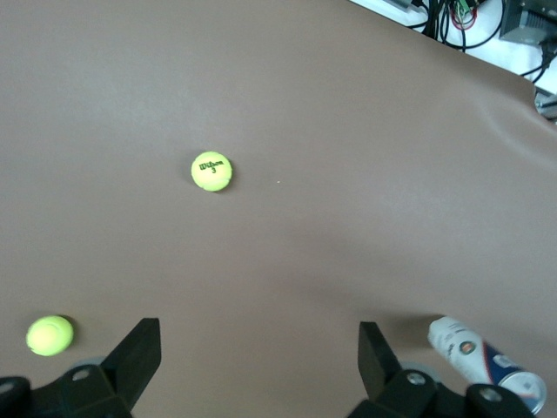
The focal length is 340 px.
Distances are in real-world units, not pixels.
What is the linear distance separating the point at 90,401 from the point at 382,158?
635 millimetres

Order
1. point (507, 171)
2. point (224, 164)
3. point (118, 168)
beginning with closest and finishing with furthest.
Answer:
point (224, 164)
point (118, 168)
point (507, 171)

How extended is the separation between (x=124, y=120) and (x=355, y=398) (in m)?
0.72

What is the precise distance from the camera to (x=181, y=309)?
2.157 ft

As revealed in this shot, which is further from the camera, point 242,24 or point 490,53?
point 490,53

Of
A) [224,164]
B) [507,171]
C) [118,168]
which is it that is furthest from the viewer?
[507,171]

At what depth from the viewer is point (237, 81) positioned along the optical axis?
617 mm

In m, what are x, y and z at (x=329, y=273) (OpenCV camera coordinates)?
(0.096, 0.120, 0.672)

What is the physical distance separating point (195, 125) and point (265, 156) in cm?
13.9

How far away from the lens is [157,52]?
60.1 centimetres

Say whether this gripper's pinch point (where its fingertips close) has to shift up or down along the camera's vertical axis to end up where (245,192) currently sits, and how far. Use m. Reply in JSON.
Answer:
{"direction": "up", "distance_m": 0.102}

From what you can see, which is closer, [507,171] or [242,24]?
[242,24]

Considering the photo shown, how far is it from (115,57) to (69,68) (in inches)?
3.25

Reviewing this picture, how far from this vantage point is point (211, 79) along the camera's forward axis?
0.61 meters

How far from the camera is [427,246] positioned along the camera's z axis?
26.84 inches

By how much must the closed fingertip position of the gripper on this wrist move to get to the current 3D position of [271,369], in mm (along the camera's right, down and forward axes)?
(-10, 258, 522)

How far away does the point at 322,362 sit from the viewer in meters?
0.69

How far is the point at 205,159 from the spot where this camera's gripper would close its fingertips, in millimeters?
456

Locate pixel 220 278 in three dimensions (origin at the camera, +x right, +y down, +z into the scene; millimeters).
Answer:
(-118, 127, 656)

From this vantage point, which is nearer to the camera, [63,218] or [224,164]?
[224,164]

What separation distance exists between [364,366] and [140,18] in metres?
0.67

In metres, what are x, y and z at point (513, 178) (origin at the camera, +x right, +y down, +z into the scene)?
(0.473, -0.070, 0.679)

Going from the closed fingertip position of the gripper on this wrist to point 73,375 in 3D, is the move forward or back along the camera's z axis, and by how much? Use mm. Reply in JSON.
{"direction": "back", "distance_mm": 61}

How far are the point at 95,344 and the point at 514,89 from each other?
959mm

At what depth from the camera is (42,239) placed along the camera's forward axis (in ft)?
2.04

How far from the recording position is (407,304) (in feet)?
2.27

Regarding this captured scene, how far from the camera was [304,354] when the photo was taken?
688 millimetres
